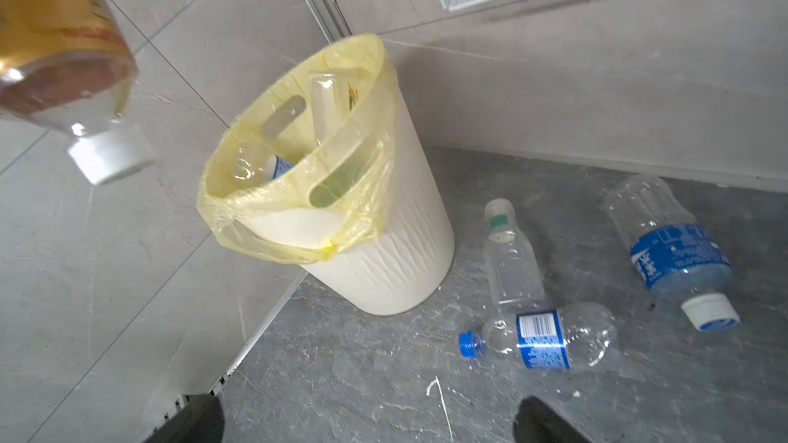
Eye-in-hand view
Someone behind the camera has a finger on the blue cap at (470, 341). Should I tell them to slide it right or left to reach the blue-labelled bottle at (684, 267)?
right
If this photo were rotated 180 degrees, which would then sit nearer the bottom edge, the blue cap at (470, 341) or the blue-labelled bottle at (684, 267)?
the blue-labelled bottle
Trimming the picture from its left side, which would disappear sooner: the blue cap at (470, 341) or the blue-labelled bottle at (684, 267)?
the blue cap
